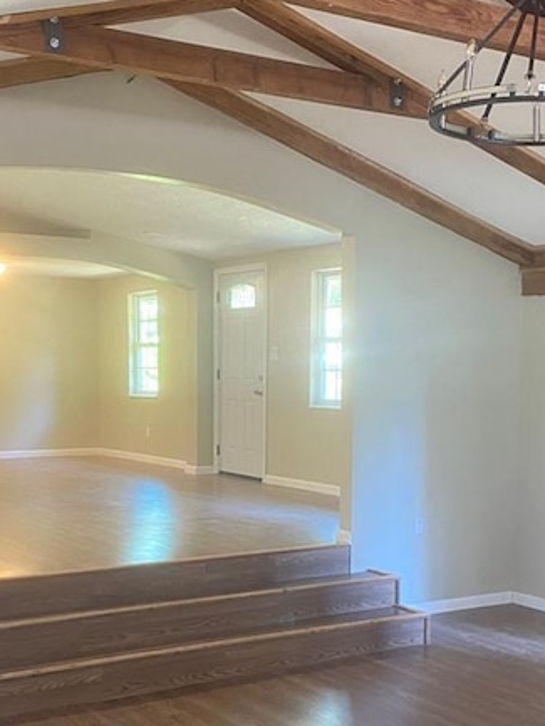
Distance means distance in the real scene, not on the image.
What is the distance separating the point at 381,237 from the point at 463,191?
56 cm

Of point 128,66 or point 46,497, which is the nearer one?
point 128,66

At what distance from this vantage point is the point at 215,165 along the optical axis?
578 centimetres

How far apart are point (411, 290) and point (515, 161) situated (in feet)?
4.18

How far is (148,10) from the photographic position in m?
4.33

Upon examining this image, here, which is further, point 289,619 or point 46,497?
point 46,497

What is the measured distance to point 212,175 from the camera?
19.0 ft

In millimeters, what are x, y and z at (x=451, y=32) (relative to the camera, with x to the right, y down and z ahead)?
(673, -1218, 3897)

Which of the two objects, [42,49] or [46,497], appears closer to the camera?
[42,49]

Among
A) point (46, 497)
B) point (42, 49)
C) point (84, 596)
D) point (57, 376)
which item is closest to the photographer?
point (42, 49)

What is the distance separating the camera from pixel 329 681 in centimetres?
513

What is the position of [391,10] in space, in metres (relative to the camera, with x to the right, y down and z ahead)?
(0.44, -1.27, 3.83)

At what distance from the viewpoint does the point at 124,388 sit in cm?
1186

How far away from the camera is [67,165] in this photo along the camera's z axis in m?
5.36

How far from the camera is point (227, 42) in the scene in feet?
16.1

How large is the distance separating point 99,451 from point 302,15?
841cm

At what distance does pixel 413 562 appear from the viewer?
646cm

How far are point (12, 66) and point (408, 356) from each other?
2.88 metres

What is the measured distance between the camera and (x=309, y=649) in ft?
17.8

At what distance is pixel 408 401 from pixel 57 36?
314cm

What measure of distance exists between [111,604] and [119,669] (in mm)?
494

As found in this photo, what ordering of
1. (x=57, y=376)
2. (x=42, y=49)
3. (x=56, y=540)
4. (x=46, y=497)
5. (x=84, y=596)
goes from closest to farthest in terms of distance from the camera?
(x=42, y=49) < (x=84, y=596) < (x=56, y=540) < (x=46, y=497) < (x=57, y=376)

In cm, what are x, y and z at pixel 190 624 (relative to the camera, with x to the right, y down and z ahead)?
(-45, 141, 530)
